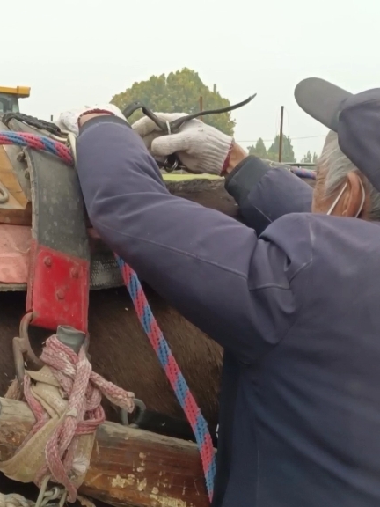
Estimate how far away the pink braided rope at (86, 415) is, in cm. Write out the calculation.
Opposite edges: (134, 396), (68, 500)
True size ≈ 22.8 cm
Apparent size = √((134 - 68)² + (500 - 396)²) = 123 px
Focal length ≈ 670 px
Depth = focal length · true size / apparent size = 670 · 22.8 / 123 = 124.2 cm
